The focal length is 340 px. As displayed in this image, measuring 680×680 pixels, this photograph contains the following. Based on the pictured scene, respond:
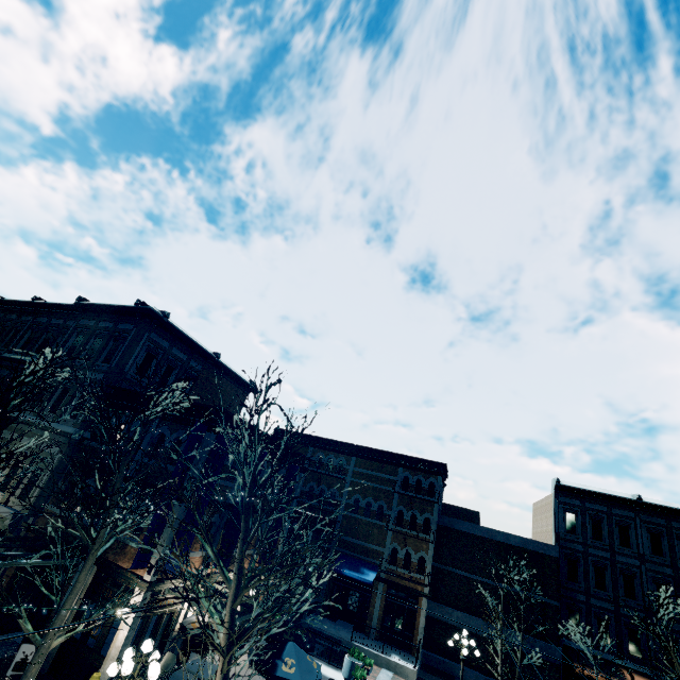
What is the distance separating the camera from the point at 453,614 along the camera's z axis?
77.1ft

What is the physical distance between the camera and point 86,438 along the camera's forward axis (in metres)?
16.0

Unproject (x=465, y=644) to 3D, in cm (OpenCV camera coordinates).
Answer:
(614, 1486, 1659)

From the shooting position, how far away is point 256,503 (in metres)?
17.9

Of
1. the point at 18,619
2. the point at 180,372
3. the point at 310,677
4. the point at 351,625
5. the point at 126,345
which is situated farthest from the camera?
the point at 351,625

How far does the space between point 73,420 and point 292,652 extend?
46.2ft

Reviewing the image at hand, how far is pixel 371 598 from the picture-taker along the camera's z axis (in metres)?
23.5

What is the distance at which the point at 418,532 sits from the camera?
2350cm

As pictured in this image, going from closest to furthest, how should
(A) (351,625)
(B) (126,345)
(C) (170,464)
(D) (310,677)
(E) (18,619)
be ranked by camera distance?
1. (E) (18,619)
2. (D) (310,677)
3. (C) (170,464)
4. (B) (126,345)
5. (A) (351,625)

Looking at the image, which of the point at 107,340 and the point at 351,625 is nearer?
the point at 107,340

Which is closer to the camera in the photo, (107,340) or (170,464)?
(170,464)

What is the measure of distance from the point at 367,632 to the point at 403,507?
809cm

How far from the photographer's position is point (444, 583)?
81.3 ft

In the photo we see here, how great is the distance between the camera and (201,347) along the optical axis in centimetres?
2164

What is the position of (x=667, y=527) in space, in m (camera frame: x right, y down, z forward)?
(22.69, 12.98, 23.53)

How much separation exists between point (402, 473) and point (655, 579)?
57.1 feet

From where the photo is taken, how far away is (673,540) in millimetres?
23141

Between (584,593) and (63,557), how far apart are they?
1216 inches

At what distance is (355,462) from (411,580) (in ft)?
29.3

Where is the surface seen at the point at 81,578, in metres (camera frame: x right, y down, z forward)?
(-7.32, 6.75, 9.62)

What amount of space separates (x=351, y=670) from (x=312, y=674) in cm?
715

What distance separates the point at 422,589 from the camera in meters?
23.0

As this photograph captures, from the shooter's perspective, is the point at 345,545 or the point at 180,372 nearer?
the point at 180,372
